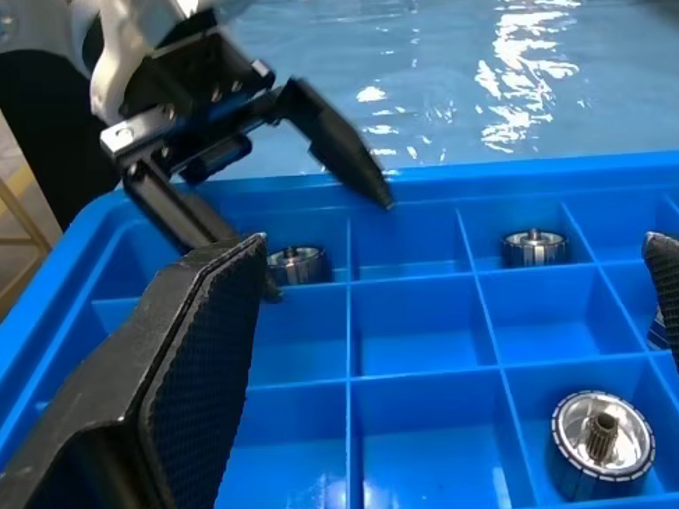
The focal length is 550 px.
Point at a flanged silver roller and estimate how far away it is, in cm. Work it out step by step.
Pixel: (601, 444)
Edges: (548, 445), (654, 445)
Span in pixels = 654 - 548 = 106 px
Actual span: about 3.4 cm
Distance = focal length * actual span / span in pixels = 550 * 3.4 / 106 = 17.6 cm
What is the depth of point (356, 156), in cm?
24.9
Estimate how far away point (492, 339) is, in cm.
20.7
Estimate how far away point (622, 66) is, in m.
0.533
